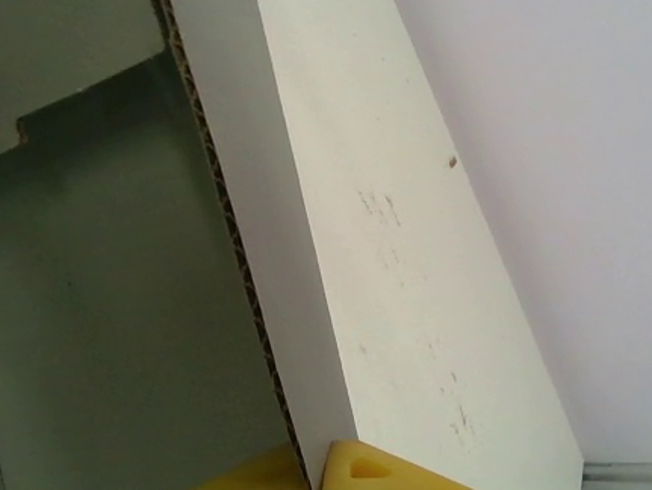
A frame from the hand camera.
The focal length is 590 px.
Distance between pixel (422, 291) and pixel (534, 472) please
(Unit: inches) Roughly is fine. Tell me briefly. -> Best guess: 8 in.
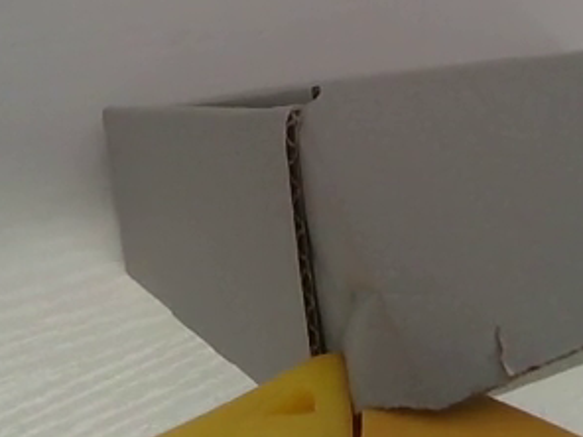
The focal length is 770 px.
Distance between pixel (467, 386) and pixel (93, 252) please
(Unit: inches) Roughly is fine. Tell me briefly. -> Best guess: 5 in.
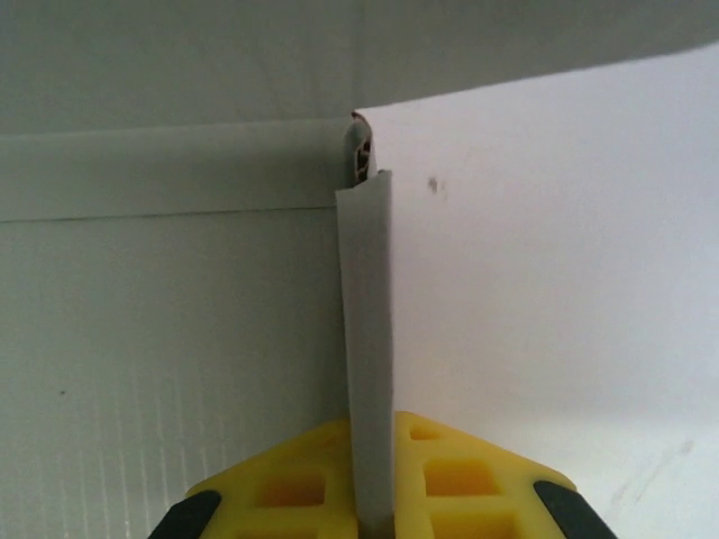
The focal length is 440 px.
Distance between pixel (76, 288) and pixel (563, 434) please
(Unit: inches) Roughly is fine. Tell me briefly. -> Best guess: 4 in.
